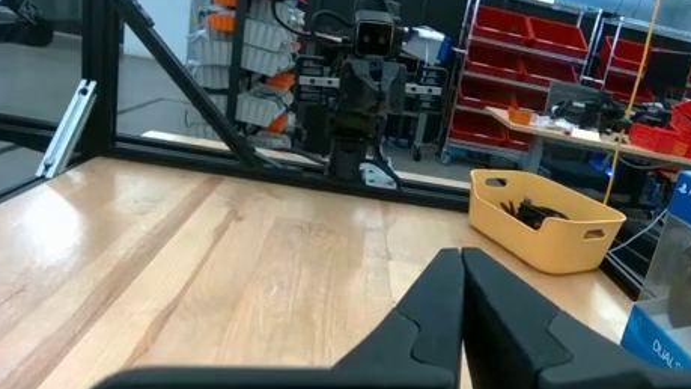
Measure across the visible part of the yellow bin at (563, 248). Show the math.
True size ≈ 19.9 cm
Edge pixels: (472, 191), (605, 252)
Size in the image = √((605 - 472)² + (252 - 191)²) = 146 px
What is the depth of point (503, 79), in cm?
435.4
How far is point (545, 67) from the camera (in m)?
4.42
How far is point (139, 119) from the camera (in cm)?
352.3
